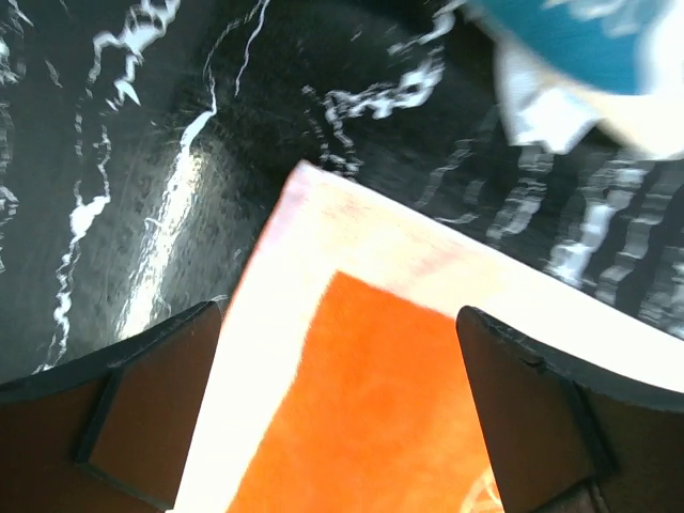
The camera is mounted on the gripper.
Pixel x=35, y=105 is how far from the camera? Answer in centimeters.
Approximately 20.5 cm.
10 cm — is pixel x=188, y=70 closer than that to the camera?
No.
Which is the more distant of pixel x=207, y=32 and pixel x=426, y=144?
It's pixel x=426, y=144.
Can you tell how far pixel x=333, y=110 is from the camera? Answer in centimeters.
The depth is 22.8 cm.
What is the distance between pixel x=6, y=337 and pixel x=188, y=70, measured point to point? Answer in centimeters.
That's roughly 18.3 cm.
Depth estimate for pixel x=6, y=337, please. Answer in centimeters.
About 23.6 cm.
